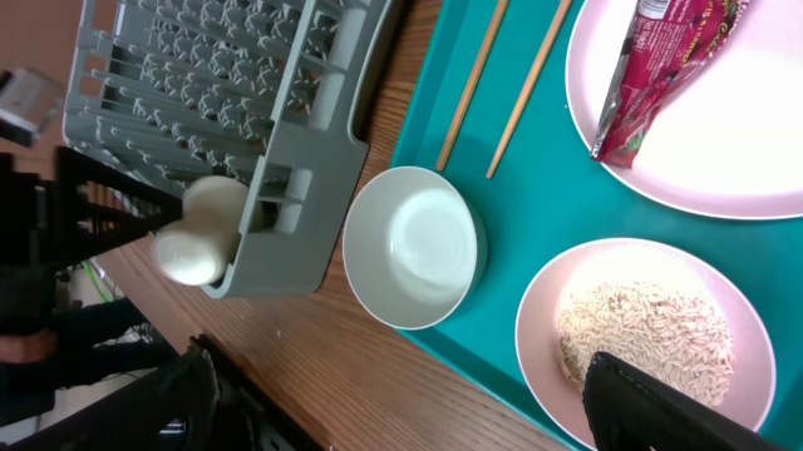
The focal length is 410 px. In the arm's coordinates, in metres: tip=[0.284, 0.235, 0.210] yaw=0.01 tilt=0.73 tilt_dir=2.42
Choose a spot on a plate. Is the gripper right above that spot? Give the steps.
Plate: pixel (718, 167)
Spot straight below the gripper: (572, 288)
Gap right in the image: about 0.076 m
Gap up in the image: about 0.072 m
Image right, in the arm's axes = (cos(yaw), sin(yaw)) = (cos(0.01), sin(0.01)) = (1.000, 0.010)
Image up, in the arm's axes = (-sin(yaw), cos(yaw)) = (-0.010, 1.000)
Move = gap right * image right + gap up * image up = 0.076 * (1.000, 0.010) + 0.072 * (-0.010, 1.000) = (0.075, 0.073) m
Target = tip + move = (0.284, 0.235) + (0.075, 0.073) = (0.359, 0.308) m
Length of the move = sqrt(0.075^2 + 0.073^2) = 0.105 m
Lined up (within 0.02 m)? 0.105 >= 0.02, so no
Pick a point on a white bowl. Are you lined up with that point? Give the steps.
White bowl: pixel (414, 233)
Spot straight below the gripper: (572, 288)
Gap right in the image: about -0.128 m
Gap up in the image: about 0.035 m
Image right, in the arm's axes = (cos(yaw), sin(yaw)) = (cos(0.01), sin(0.01)) = (1.000, 0.010)
Image up, in the arm's axes = (-sin(yaw), cos(yaw)) = (-0.010, 1.000)
Move = gap right * image right + gap up * image up = -0.128 * (1.000, 0.010) + 0.035 * (-0.010, 1.000) = (-0.128, 0.034) m
Target = tip + move = (0.284, 0.235) + (-0.128, 0.034) = (0.156, 0.269) m
Length of the move = sqrt((-0.128)^2 + 0.034^2) = 0.132 m
Lined up (within 0.02 m)? 0.132 >= 0.02, so no
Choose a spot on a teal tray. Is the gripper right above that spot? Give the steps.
Teal tray: pixel (553, 204)
Spot straight below the gripper: (572, 288)
Gap right in the image: about -0.015 m
Gap up in the image: about 0.055 m
Image right, in the arm's axes = (cos(yaw), sin(yaw)) = (cos(0.01), sin(0.01)) = (1.000, 0.010)
Image up, in the arm's axes = (-sin(yaw), cos(yaw)) = (-0.010, 1.000)
Move = gap right * image right + gap up * image up = -0.015 * (1.000, 0.010) + 0.055 * (-0.010, 1.000) = (-0.016, 0.055) m
Target = tip + move = (0.284, 0.235) + (-0.016, 0.055) = (0.268, 0.290) m
Length of the move = sqrt((-0.016)^2 + 0.055^2) = 0.057 m
Lined up (within 0.02 m)? 0.057 >= 0.02, so no
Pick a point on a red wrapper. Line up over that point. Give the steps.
Red wrapper: pixel (681, 29)
Spot straight below the gripper: (572, 288)
Gap right in the image: about 0.061 m
Gap up in the image: about 0.151 m
Image right, in the arm's axes = (cos(yaw), sin(yaw)) = (cos(0.01), sin(0.01)) = (1.000, 0.010)
Image up, in the arm's axes = (-sin(yaw), cos(yaw)) = (-0.010, 1.000)
Move = gap right * image right + gap up * image up = 0.061 * (1.000, 0.010) + 0.151 * (-0.010, 1.000) = (0.059, 0.152) m
Target = tip + move = (0.284, 0.235) + (0.059, 0.152) = (0.343, 0.387) m
Length of the move = sqrt(0.059^2 + 0.152^2) = 0.163 m
Lined up before moving (within 0.02 m)? 0.163 >= 0.02, so no
